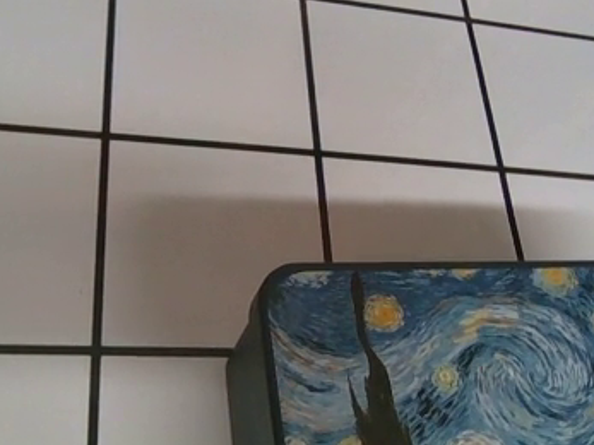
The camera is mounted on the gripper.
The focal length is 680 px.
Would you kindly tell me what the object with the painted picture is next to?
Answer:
The object with the painted picture is next to a white tiled surface.
Give me the depth of the blue swirly box seen at column 497, row 442. Roughly is fine. Use a full sentence.
Answer:
The picture puts the blue swirly box seen at column 497, row 442 at a depth of 0.20 metres.
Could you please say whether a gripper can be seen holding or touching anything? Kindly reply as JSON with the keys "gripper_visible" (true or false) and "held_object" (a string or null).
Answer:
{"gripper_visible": false, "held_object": null}
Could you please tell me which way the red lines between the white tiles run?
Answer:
The lines between the white tiles are actually black rather than red, and they run in two crossing directions to form a grid.
